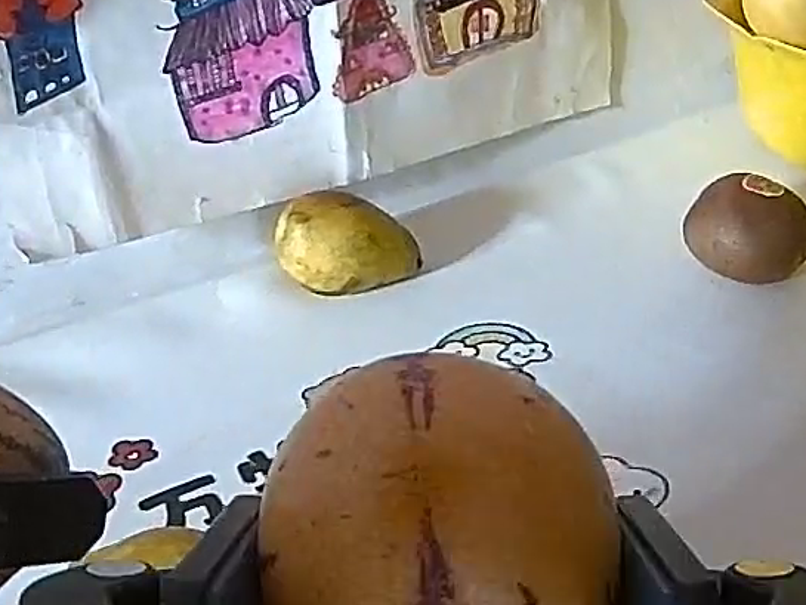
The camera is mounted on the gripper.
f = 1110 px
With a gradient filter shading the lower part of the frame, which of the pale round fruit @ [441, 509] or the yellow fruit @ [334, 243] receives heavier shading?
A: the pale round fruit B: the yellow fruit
A
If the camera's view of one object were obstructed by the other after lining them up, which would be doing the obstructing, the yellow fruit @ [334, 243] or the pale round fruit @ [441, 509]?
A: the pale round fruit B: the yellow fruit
A
